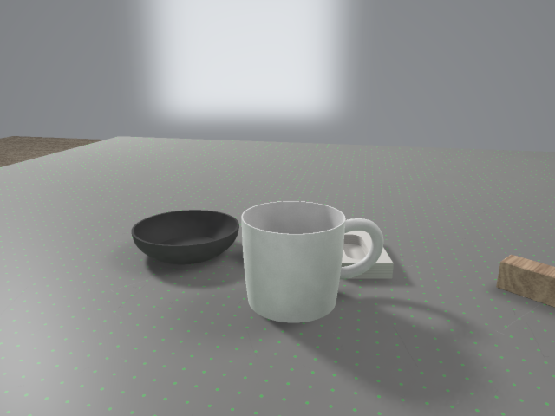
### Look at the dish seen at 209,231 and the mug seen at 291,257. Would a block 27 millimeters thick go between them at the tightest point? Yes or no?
Yes

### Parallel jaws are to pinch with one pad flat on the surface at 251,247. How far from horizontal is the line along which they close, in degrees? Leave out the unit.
2

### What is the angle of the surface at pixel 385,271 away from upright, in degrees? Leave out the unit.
0

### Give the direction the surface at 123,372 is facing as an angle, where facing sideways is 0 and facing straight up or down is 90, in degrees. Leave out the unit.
90

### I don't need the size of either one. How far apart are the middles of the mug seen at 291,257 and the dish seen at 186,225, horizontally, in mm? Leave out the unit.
143

